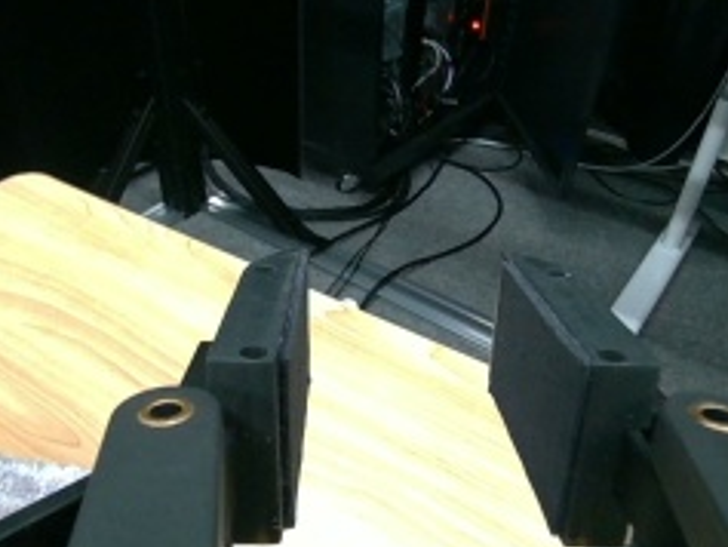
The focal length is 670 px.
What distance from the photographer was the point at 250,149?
5.595 feet

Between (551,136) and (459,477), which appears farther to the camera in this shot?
(551,136)

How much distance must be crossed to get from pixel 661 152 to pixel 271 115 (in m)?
1.021

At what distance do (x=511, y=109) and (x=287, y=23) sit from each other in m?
0.690

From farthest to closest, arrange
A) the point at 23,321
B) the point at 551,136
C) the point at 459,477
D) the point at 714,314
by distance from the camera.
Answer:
the point at 551,136 > the point at 714,314 > the point at 23,321 > the point at 459,477

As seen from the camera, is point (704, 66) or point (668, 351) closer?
point (668, 351)

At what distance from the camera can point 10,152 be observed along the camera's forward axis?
1.240 m

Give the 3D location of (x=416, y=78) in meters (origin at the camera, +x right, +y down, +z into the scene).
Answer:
(0.131, -0.496, 1.711)

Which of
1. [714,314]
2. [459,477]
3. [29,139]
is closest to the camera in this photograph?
[459,477]

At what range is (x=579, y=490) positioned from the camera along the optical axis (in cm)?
7.9

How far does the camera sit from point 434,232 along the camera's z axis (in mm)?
1584

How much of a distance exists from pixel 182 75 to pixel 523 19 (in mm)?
896

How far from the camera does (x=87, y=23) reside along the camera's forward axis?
50.29 inches

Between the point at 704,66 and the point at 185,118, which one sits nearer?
the point at 185,118

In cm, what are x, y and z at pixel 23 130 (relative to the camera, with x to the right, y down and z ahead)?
(-64.4, -27.0, 124.5)

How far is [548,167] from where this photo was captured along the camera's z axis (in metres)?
1.572

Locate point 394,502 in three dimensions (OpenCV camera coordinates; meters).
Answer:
(0.015, 0.114, 0.332)

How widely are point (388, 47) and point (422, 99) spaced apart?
221mm

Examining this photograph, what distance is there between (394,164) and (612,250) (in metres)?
0.551

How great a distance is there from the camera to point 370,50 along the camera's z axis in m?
1.435

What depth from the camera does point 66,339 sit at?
1.369 feet

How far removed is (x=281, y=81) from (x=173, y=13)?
30.9 cm

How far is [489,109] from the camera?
1.966 meters
